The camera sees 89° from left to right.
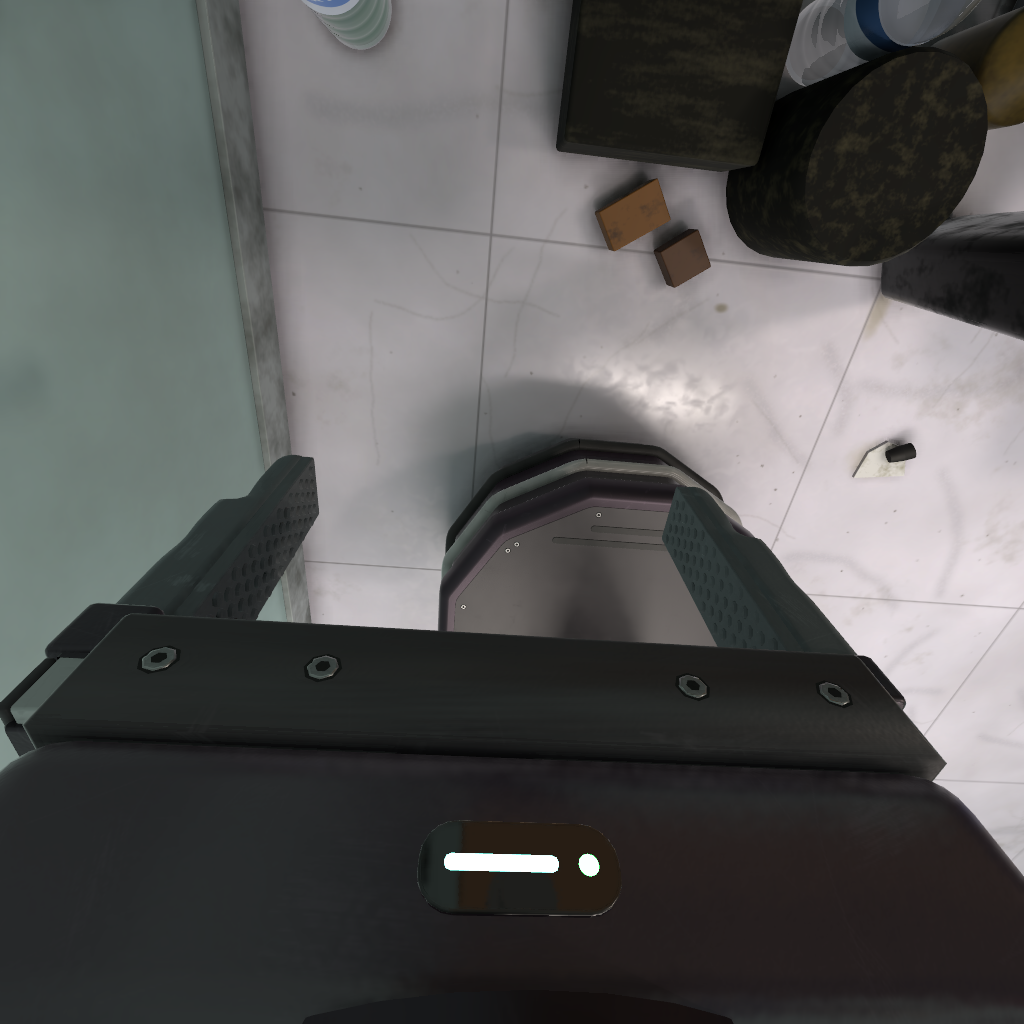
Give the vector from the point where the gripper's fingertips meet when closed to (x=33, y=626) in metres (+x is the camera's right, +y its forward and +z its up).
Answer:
(-0.370, 0.241, -0.094)

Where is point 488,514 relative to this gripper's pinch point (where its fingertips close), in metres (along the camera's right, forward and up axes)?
(-0.030, 0.607, -0.008)

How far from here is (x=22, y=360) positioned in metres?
0.38

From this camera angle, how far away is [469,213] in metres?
0.73

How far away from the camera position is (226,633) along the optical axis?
72 millimetres

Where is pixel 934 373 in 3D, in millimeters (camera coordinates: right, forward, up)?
(704, 862, 231)

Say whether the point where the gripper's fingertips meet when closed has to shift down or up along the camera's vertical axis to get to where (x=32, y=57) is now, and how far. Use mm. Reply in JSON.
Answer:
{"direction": "up", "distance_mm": 319}

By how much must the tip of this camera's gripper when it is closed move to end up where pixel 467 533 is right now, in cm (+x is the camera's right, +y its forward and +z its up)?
(-6.3, 62.3, -3.7)

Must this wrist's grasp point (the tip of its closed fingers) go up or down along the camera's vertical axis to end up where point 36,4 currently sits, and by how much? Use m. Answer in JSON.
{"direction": "up", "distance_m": 0.357}

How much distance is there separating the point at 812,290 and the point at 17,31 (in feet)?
2.99

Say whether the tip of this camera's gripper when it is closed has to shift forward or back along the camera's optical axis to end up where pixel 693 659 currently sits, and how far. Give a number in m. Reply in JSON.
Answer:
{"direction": "back", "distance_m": 0.087}

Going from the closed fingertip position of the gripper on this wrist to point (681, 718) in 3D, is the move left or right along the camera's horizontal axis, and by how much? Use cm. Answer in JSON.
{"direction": "right", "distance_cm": 2.7}

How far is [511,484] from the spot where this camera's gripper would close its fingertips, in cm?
63.9

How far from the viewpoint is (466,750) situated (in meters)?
0.06

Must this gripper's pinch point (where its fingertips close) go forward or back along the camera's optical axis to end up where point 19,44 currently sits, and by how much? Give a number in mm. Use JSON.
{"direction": "forward", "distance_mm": 193}

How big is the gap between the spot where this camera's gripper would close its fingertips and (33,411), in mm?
428

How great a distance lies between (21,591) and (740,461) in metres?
0.96

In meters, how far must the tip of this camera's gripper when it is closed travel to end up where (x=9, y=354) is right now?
0.42

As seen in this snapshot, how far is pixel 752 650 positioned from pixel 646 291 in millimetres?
810

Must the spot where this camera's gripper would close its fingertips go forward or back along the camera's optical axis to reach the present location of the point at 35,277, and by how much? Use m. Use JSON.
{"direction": "forward", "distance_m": 0.220}
